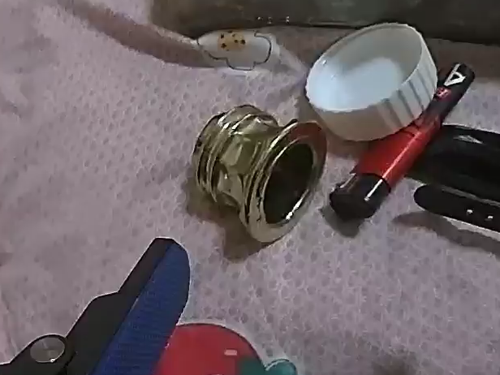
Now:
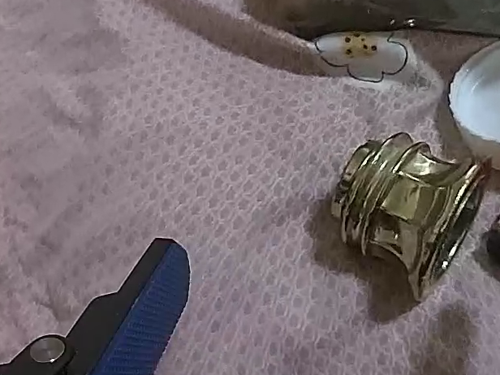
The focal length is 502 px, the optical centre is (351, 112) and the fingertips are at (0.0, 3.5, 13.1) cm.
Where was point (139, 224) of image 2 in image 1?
[54, 183]
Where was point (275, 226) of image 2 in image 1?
[156, 183]
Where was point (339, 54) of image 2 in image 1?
[217, 48]
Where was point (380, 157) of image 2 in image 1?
[223, 122]
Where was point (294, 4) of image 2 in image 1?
[181, 10]
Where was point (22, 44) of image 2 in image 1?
out of view
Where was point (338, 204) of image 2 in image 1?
[194, 162]
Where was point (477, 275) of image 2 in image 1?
[320, 227]
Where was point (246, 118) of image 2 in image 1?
[140, 101]
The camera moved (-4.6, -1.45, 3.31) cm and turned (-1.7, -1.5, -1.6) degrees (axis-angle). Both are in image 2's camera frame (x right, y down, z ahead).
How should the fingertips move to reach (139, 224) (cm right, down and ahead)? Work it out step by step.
In image 1: (54, 183)
Lens distortion: too large to triangulate
Depth: about 14.0 cm
Right of the camera: about -6.5 cm
Down from the camera: about 3.4 cm
Offset = (right, down, depth) - fingertips = (-6.5, 3.4, 14.0) - (0.0, 3.5, 13.1) = (-6.5, -0.1, 0.9) cm
Between the fingers? no
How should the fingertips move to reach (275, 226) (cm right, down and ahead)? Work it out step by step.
In image 1: (156, 183)
Lens distortion: too large to triangulate
Depth: about 14.4 cm
Right of the camera = (x - centre x) * depth / focal length = (275 - 351) * 14.4 / 502 = -2.2 cm
Down from the camera = (y - centre y) * depth / focal length = (226 - 112) * 14.4 / 502 = 3.3 cm
Offset = (right, down, depth) - fingertips = (-2.2, 3.3, 14.4) - (0.0, 3.5, 13.1) = (-2.2, -0.2, 1.3) cm
Between the fingers? maybe
